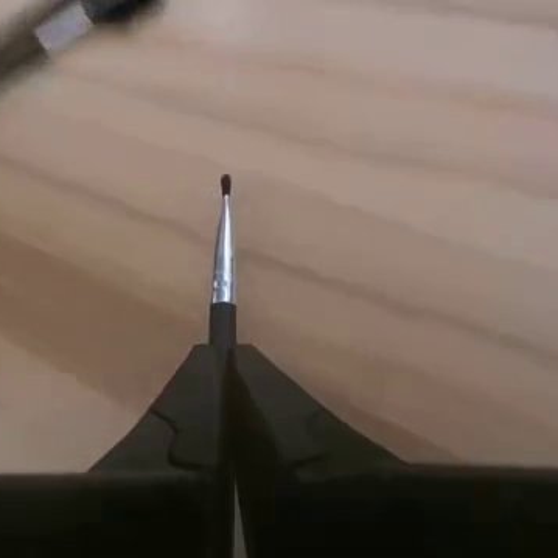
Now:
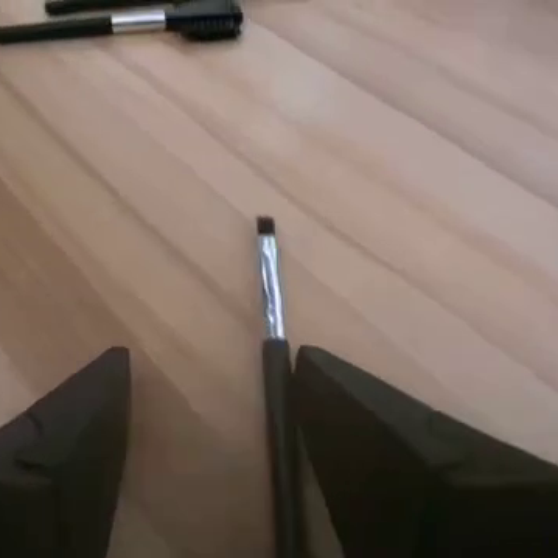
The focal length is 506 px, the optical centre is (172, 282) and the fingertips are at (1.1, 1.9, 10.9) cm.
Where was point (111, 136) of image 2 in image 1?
[98, 152]
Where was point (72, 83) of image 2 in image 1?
[39, 120]
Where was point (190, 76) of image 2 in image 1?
[141, 61]
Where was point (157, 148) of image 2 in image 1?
[145, 144]
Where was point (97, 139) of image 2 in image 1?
[87, 162]
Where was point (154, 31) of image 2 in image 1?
[87, 33]
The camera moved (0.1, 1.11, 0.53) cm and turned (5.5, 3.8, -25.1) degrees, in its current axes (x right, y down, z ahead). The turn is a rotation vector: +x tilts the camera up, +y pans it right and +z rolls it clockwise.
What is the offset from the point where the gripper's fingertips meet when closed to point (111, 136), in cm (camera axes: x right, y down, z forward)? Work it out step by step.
Match in image 1: (98, 152)
Lens distortion: small
Without the rotation = (98, 152) rotated by (-5.5, -3.8, 25.1) degrees = (118, 175)
Parallax in y = 175 − 136 = 39 px
Pixels from centre = 175 − 282 = -107 px
Depth = (focal length × move down − pixels from centre × move ahead) ÷ parallax = (506 × 1.11 − (-107) × 0.53) ÷ 39 = (561.66 − (-56.71)) ÷ 39 = 618.37 ÷ 39 = 15.9 cm
Right of the camera = (x − centre x) × depth ÷ focal length = (111 − 172) × 15.9 ÷ 506 = -1.9 cm
Down from the camera = (y − centre y) × depth ÷ focal length = (136 − 282) × 15.9 ÷ 506 = -4.6 cm
Offset = (right, down, depth) − fingertips = (-1.9, -4.6, 15.9) − (1.1, 1.9, 10.9) = (-3.0, -6.5, 5.0) cm
Between the fingers? no
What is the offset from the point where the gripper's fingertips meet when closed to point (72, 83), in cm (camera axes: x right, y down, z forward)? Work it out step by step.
Match in image 1: (39, 120)
Lens distortion: small
Without the rotation = (39, 120) rotated by (-5.5, -3.8, 25.1) degrees = (79, 122)
Parallax in y = 122 − 83 = 39 px
Pixels from centre = 122 − 282 = -160 px
Depth = (focal length × move down − pixels from centre × move ahead) ÷ parallax = (506 × 1.11 − (-160) × 0.53) ÷ 39 = (561.66 − (-84.8)) ÷ 39 = 646.46 ÷ 39 = 16.6 cm
Right of the camera = (x − centre x) × depth ÷ focal length = (72 − 172) × 16.6 ÷ 506 = -3.3 cm
Down from the camera = (y − centre y) × depth ÷ focal length = (83 − 282) × 16.6 ÷ 506 = -6.5 cm
Offset = (right, down, depth) − fingertips = (-3.3, -6.5, 16.6) − (1.1, 1.9, 10.9) = (-4.4, -8.4, 5.7) cm
Between the fingers? no
